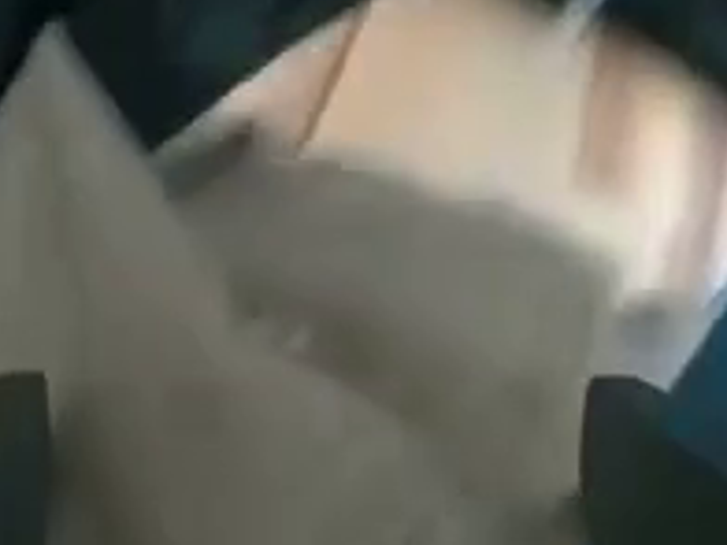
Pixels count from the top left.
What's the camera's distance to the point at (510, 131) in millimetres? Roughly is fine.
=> 446
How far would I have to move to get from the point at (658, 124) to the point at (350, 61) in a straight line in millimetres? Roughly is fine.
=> 144
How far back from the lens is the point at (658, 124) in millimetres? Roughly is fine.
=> 497
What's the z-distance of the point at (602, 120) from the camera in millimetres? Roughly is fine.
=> 477
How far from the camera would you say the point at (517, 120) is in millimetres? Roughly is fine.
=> 450
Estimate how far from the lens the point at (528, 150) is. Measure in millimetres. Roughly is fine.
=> 445
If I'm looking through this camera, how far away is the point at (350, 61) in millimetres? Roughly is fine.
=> 421
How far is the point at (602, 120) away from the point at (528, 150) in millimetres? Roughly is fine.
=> 48
